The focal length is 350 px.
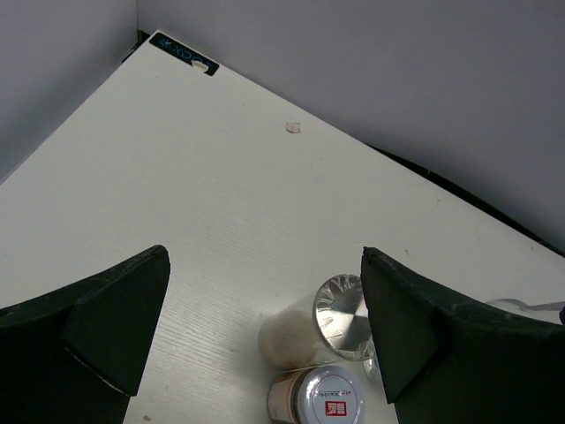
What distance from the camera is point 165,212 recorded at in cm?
42.4

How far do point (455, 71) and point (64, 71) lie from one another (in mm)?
541

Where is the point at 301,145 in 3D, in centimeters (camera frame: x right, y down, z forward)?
(4.1, -11.2, 55.5)

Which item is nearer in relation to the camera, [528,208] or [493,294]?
[493,294]

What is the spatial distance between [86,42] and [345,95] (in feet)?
1.288

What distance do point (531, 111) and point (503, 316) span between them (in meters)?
0.585

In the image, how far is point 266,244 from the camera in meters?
0.453

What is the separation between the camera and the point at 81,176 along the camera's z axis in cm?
40.8

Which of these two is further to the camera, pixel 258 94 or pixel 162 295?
pixel 258 94

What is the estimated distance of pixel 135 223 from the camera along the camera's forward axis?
406 millimetres

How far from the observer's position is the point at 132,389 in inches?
4.46

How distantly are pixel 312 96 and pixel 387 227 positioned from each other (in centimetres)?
25.5

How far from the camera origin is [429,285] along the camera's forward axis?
0.099m

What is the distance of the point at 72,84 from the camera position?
46.6 cm

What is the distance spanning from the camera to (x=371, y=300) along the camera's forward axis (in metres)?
0.132

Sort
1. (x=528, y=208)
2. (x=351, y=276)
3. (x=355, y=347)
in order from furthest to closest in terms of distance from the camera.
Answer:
(x=528, y=208) > (x=351, y=276) > (x=355, y=347)

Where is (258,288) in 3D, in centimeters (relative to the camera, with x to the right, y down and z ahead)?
(-2.1, 8.9, 42.3)

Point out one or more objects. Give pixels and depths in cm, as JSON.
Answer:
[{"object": "white-lidded jar", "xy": [327, 402], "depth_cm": 29.7}, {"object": "small scrap", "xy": [293, 125], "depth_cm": 56.8}, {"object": "silver-lidded jar", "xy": [340, 309], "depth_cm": 27.6}]
